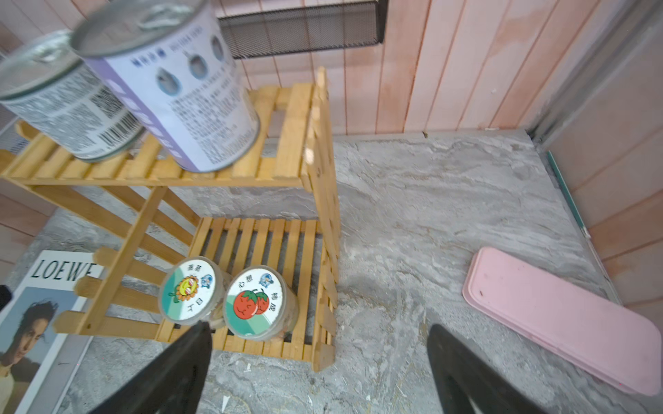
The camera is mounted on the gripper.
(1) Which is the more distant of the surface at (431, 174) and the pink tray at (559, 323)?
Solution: The more distant is the surface at (431, 174).
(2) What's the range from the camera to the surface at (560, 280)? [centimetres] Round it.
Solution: Around 33 cm.
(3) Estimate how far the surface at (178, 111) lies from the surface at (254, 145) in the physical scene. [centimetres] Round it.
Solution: That's roughly 6 cm.
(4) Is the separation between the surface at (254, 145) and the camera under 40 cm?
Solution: yep
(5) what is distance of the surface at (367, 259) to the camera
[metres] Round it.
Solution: It's about 0.41 m away.
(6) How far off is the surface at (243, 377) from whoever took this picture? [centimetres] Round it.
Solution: About 35 cm from the camera.
